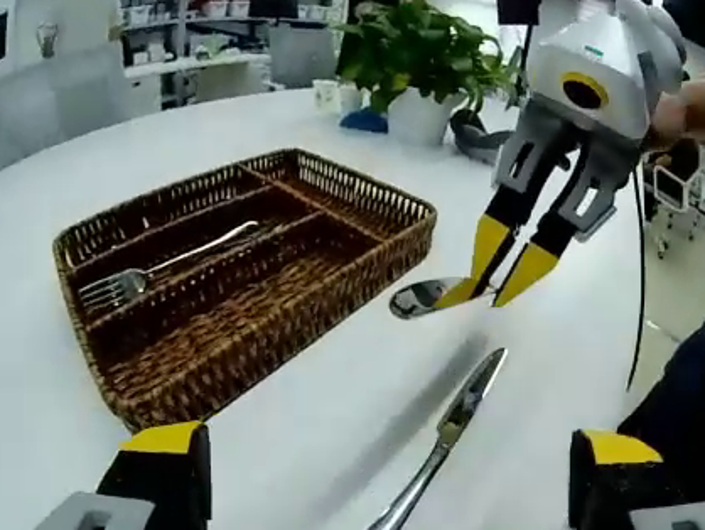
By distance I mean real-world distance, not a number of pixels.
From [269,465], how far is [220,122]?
784 mm

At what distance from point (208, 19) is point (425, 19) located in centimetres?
404.5

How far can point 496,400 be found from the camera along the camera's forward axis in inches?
9.54

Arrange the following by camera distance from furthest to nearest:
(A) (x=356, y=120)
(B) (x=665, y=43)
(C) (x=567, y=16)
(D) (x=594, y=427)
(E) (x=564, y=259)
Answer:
(C) (x=567, y=16)
(A) (x=356, y=120)
(E) (x=564, y=259)
(D) (x=594, y=427)
(B) (x=665, y=43)

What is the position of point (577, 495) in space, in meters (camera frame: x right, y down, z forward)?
(0.060, 0.065, 0.068)

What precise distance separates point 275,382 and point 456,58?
607 mm

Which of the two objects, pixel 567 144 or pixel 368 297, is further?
pixel 368 297

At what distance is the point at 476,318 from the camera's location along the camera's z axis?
31.6 cm

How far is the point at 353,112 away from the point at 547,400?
739 mm

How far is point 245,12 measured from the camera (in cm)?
349.8

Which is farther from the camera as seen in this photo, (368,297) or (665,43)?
(368,297)

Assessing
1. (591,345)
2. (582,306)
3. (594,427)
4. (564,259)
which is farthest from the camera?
(564,259)

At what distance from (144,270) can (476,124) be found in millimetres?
736

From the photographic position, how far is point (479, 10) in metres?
3.95

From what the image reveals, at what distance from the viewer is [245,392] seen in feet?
0.78

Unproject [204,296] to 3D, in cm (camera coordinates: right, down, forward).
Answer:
(-12.3, 2.6, 27.8)

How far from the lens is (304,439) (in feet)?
0.69

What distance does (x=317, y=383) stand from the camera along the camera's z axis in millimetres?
247

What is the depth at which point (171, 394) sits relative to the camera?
17.8 centimetres

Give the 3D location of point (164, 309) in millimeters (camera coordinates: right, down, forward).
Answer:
(-148, 35, 250)

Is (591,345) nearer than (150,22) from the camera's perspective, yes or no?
Yes

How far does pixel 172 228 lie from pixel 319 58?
6.656 ft

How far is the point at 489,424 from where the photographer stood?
22.5 centimetres
